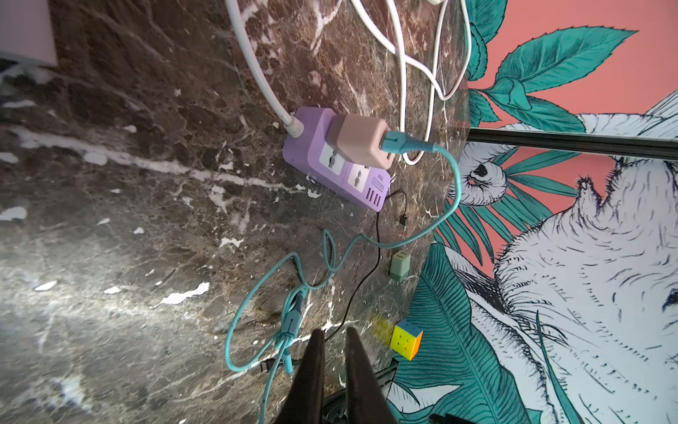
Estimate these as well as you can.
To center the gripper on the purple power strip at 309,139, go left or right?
left
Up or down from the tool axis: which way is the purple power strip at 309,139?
up
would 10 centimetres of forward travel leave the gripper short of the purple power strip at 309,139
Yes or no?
yes
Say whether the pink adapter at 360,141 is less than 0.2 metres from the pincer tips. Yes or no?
yes
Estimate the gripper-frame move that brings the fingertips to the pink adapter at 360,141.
right by 2.0 centimetres; up by 4.9 centimetres; forward by 11.5 centimetres
